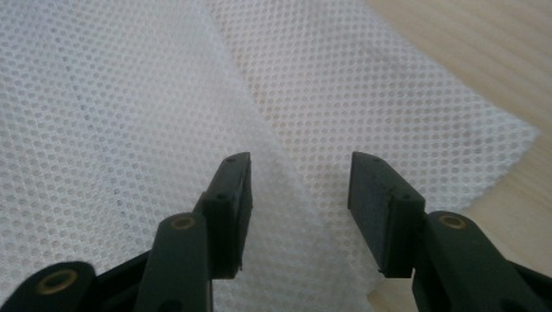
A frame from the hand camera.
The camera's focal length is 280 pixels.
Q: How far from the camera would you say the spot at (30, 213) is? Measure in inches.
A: Roughly 4.9 inches.
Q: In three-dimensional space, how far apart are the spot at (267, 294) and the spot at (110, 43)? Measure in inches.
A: Roughly 6.2 inches.
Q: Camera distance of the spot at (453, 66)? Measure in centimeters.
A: Roughly 15.3 centimeters.
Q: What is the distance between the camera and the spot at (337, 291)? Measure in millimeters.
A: Roughly 105 millimeters.
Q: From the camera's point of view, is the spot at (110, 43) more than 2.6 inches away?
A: Yes.
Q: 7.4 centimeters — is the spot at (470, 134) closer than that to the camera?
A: No.
